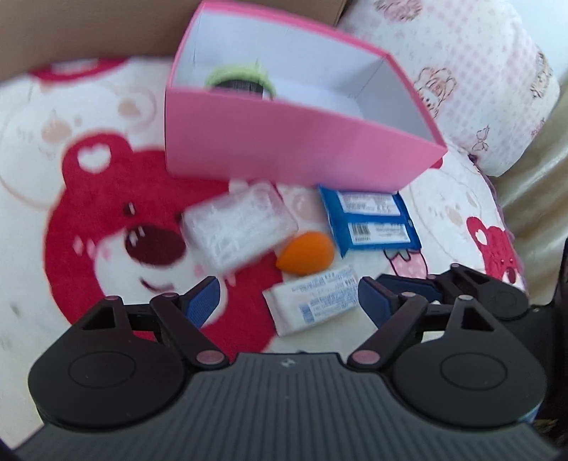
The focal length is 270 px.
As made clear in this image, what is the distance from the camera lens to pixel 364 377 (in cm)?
5.2

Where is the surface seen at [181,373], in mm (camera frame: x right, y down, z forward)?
(-25, 38, 52)

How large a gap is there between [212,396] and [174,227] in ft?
0.640

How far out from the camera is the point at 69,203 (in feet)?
0.613

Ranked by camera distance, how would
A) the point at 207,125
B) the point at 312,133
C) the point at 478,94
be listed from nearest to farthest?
the point at 207,125 → the point at 312,133 → the point at 478,94

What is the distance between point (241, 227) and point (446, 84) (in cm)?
46.4

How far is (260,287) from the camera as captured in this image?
22.5 cm

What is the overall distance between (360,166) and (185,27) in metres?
0.300

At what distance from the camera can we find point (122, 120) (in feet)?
0.816

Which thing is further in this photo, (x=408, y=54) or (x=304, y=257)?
(x=408, y=54)

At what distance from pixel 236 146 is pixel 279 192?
0.082m

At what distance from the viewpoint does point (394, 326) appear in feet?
0.241

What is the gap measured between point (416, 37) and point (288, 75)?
0.231 m

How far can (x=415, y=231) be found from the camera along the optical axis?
309mm

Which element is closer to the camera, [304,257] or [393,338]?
[393,338]

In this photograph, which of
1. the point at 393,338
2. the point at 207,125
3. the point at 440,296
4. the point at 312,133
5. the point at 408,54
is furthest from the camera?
the point at 408,54

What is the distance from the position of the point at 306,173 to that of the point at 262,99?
109 millimetres

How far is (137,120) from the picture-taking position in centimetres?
25.6

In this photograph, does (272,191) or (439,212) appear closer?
(272,191)

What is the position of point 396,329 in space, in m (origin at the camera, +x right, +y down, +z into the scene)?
(0.034, 0.034, 0.071)

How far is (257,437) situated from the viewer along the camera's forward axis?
0.037 metres

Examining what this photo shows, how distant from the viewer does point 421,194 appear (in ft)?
1.213

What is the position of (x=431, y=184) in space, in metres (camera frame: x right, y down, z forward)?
(0.242, -0.056, 0.393)
